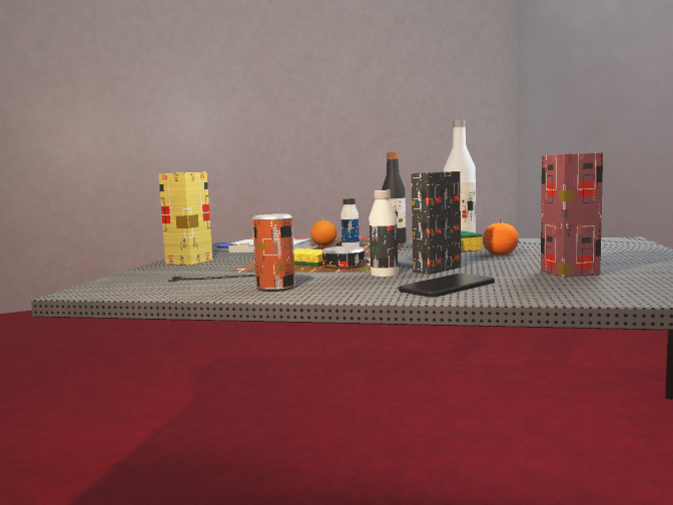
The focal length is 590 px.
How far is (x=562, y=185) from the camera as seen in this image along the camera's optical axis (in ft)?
3.206

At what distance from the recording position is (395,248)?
106.5cm

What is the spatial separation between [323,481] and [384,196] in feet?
3.239

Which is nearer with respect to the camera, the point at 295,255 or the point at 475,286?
the point at 475,286

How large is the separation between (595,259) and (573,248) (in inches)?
1.76

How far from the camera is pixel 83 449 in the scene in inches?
75.98

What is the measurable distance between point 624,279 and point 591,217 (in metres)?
0.111

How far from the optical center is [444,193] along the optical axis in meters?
1.076

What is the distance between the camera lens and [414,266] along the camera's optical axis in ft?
3.578

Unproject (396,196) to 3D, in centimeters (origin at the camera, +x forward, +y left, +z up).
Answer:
(150.2, -15.0, 14.1)

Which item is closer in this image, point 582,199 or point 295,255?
point 582,199

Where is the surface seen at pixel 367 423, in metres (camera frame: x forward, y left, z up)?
(2.064, -0.106, -0.593)

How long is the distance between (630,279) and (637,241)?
0.487m

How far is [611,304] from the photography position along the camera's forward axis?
79.8 centimetres

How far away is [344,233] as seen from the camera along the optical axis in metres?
1.458

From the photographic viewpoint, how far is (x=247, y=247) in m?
1.454

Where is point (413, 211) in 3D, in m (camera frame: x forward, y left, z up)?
(1.077, -0.138, 0.074)

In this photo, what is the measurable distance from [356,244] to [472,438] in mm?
867

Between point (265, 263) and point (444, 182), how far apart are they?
0.360 metres

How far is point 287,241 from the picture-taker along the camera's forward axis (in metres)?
0.960
